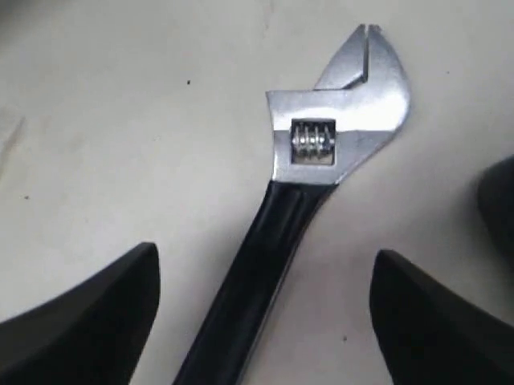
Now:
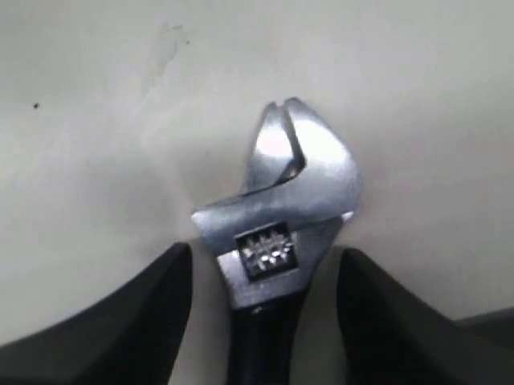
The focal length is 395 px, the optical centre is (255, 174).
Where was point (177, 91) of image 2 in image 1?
[278, 35]
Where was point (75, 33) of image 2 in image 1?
[198, 20]
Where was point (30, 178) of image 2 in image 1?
[194, 132]
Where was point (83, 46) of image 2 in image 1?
[206, 27]
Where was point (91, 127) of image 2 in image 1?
[225, 82]
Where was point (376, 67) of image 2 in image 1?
out of view
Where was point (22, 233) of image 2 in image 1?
[198, 173]
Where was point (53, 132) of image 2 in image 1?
[201, 94]
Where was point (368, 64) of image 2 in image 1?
out of view
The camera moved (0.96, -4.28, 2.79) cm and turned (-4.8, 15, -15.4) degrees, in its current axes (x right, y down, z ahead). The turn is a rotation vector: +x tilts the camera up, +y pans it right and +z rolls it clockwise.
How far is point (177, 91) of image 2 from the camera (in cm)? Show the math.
Same point in image 1: (278, 35)
Lens distortion: small
Without the rotation = (278, 35) rotated by (4.8, -15, 15.4) degrees = (216, -7)
Shift in y = -7 - 91 = -98 px
Pixels from centre = -7 - 174 = -181 px
Depth = (focal length * move down - pixels from centre * move ahead) / shift = (395 * (-4.28) - (-181) * 2.79) / (-98) = (-1690.6 - (-504.99)) / (-98) = -1185.61 / (-98) = 12.1 cm
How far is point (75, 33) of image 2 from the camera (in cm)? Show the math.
Same point in image 1: (198, 20)
Lens distortion: small
Without the rotation = (198, 20) rotated by (4.8, -15, 15.4) degrees = (136, -56)
Shift in y = -56 - 33 = -89 px
Pixels from centre = -56 - 174 = -230 px
Depth = (focal length * move down - pixels from centre * move ahead) / shift = (395 * (-4.28) - (-230) * 2.79) / (-89) = (-1690.6 - (-641.7)) / (-89) = -1048.9 / (-89) = 11.8 cm
